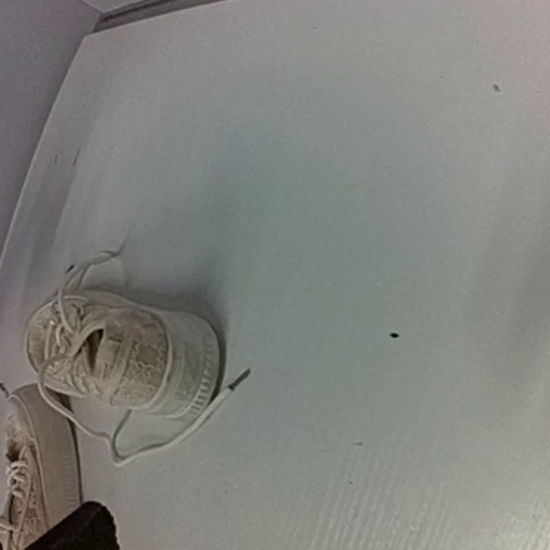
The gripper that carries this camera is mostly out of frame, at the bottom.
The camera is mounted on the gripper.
Along where the gripper points, the separation between its tips and the shoe at pixel (104, 348) is 21.3 centimetres.
The arm's lateral step to align the jaws with the shoe at pixel (104, 348) is 16.4 centimetres left.
